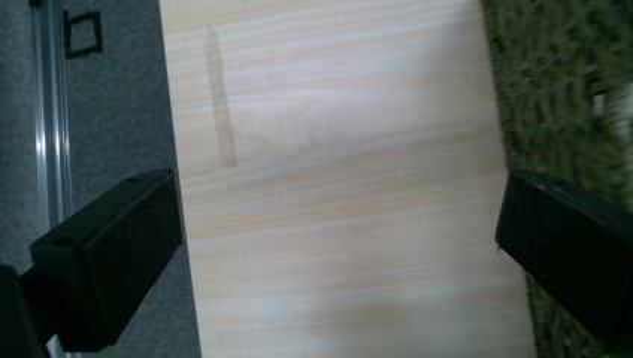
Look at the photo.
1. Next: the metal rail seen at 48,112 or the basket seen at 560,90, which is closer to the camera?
the basket
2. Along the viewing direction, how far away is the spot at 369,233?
roughly 18.4 centimeters
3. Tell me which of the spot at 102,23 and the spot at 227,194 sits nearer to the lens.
the spot at 227,194
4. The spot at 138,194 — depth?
roughly 7.7 centimeters
